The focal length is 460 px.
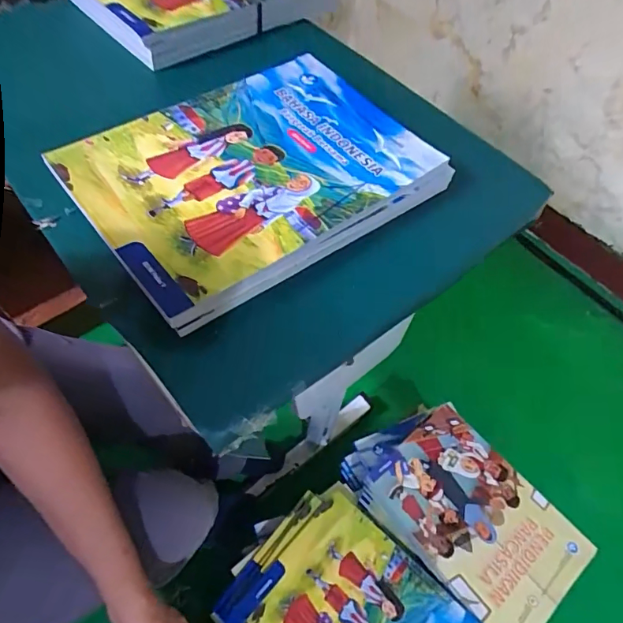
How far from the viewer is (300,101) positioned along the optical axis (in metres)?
0.456

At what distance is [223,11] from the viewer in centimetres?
52.4

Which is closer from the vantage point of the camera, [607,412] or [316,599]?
[316,599]

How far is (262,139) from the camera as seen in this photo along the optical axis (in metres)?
0.422

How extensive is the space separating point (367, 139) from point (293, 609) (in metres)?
0.587

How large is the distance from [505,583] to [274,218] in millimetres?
616

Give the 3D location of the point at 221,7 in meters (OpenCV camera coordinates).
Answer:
(-0.104, -0.350, 0.531)

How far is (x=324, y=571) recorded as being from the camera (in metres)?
0.632

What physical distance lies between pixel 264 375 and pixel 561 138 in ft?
3.845

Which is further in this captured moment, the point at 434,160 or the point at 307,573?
the point at 307,573

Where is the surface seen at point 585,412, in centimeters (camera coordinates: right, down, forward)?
(70.8, 26.2, 119.2)

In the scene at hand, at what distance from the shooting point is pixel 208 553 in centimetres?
86.9

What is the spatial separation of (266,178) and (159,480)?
363mm

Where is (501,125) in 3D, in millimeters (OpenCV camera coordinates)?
(532, -519, 1289)

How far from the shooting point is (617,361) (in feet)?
4.001

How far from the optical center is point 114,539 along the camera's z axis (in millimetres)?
400

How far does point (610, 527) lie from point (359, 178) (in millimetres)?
1168

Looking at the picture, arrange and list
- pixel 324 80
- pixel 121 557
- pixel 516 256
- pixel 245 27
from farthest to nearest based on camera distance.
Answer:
1. pixel 516 256
2. pixel 245 27
3. pixel 324 80
4. pixel 121 557

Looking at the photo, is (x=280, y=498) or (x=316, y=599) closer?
(x=316, y=599)

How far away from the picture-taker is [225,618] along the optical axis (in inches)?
24.03

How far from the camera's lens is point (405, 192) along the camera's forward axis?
1.342ft

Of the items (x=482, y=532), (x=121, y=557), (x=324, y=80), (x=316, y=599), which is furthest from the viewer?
(x=482, y=532)

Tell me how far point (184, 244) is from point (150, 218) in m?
0.039
